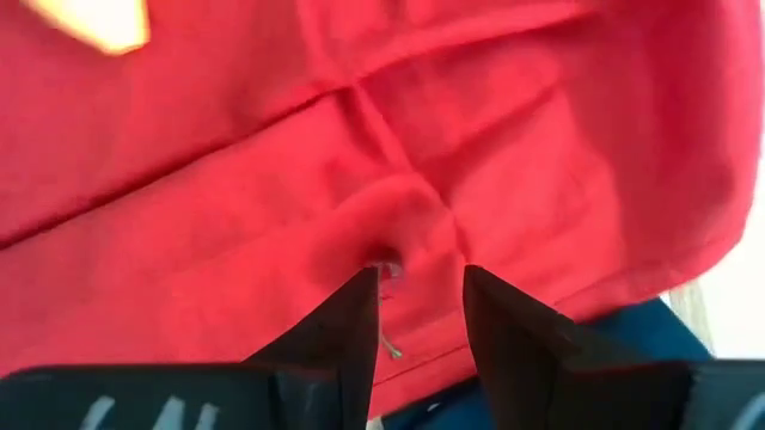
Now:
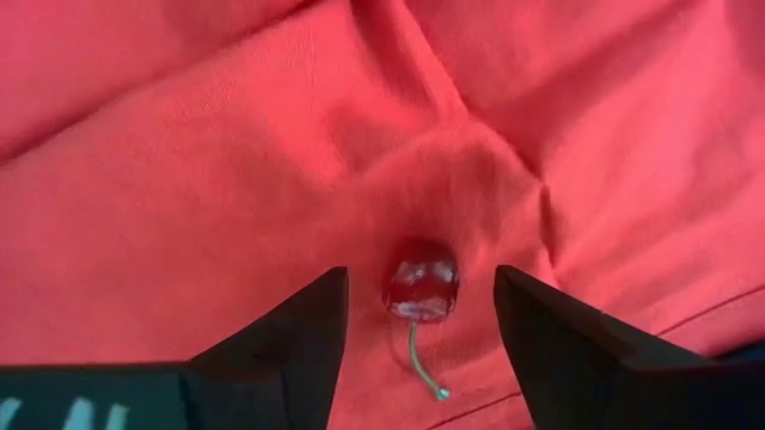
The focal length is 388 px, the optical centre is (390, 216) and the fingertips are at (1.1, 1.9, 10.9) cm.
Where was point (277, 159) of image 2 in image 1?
[289, 197]
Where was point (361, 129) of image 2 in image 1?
[341, 178]
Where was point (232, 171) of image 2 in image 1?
[261, 204]
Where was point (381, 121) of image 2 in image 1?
[354, 172]
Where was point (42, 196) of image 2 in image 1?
[140, 221]
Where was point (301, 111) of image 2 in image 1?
[305, 168]
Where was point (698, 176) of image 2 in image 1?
[558, 207]
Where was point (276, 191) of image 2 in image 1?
[288, 217]
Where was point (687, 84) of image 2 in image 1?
[547, 150]
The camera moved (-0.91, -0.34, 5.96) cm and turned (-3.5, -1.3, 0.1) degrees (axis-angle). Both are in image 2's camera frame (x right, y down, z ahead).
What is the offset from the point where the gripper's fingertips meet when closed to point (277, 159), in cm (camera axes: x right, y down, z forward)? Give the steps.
Same point in image 1: (289, 197)
Lens distortion: small
With the camera's turn undone = (289, 197) rotated by (3.5, 1.3, -0.1) degrees = (298, 173)
Disparity in x = 298 - 277 = 21 px
Pixels from centre = 298 - 390 = -92 px
Depth = (focal length * move right - pixels from centre * move ahead) / disparity = (388 * (-0.91) - (-92) * 5.96) / 21 = (-353.08 - (-548.32)) / 21 = 195.24 / 21 = 9.3 cm
Right of the camera = (x - centre x) * depth / focal length = (277 - 390) * 9.3 / 388 = -2.7 cm
Down from the camera = (y - centre y) * depth / focal length = (159 - 216) * 9.3 / 388 = -1.4 cm
Offset = (right, down, depth) - fingertips = (-2.7, -1.4, 9.3) - (1.1, 1.9, 10.9) = (-3.8, -3.3, -1.6) cm
Would closing now pinch that exact spot? no
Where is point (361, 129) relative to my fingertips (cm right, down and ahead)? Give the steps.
Same point in image 1: (341, 178)
Lens distortion: small
With the camera's turn undone = (341, 178) rotated by (3.5, 1.3, -0.1) degrees = (349, 154)
Disparity in y = 154 - 129 = 25 px
Pixels from centre = 154 - 216 = -62 px
Depth = (focal length * move down - pixels from centre * move ahead) / disparity = (388 * (-0.34) - (-62) * 5.96) / 25 = (-131.92 - (-369.52)) / 25 = 237.6 / 25 = 9.5 cm
Right of the camera = (x - centre x) * depth / focal length = (361 - 390) * 9.5 / 388 = -0.7 cm
Down from the camera = (y - centre y) * depth / focal length = (129 - 216) * 9.5 / 388 = -2.1 cm
Offset = (right, down, depth) - fingertips = (-0.7, -2.1, 9.5) - (1.1, 1.9, 10.9) = (-1.8, -4.0, -1.4) cm
Would closing now pinch that exact spot? no
